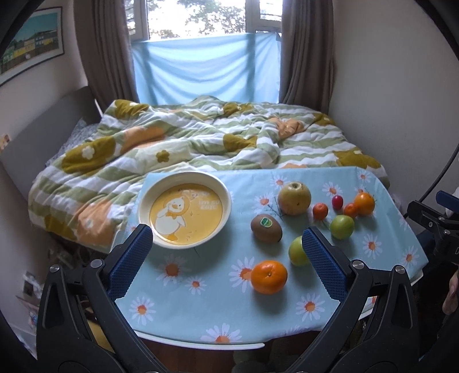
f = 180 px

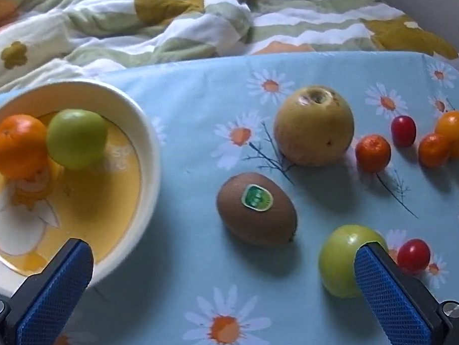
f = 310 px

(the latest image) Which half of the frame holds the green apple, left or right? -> left
